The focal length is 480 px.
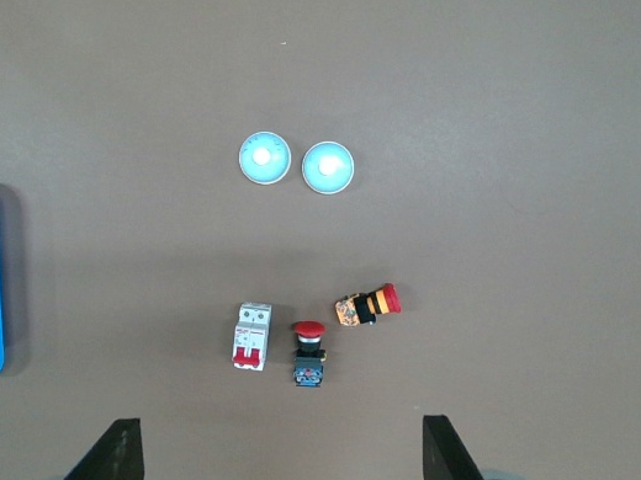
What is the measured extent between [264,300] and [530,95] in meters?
0.415

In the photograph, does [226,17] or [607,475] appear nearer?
[226,17]

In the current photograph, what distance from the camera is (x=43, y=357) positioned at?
0.639 metres

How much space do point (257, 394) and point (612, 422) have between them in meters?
0.467

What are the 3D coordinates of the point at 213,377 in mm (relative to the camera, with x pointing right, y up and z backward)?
(-143, -184, -632)

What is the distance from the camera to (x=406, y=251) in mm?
605

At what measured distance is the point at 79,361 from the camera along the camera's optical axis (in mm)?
638

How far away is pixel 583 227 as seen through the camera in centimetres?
59.3

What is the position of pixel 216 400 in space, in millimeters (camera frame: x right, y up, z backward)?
(-141, -217, -636)

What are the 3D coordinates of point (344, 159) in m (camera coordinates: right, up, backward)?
(0.028, 0.094, -0.563)

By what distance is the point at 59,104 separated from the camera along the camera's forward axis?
601 millimetres

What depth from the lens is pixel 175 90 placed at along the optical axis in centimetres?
59.5

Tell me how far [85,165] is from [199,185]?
0.492 ft

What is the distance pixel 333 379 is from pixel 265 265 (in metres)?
0.176

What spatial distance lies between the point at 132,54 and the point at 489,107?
17.51 inches

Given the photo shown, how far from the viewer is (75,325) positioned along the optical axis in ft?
2.075

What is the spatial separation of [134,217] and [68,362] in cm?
22.4

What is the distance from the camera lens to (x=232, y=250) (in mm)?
613

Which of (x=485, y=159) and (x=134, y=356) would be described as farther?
(x=134, y=356)

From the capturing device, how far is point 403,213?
0.600 meters
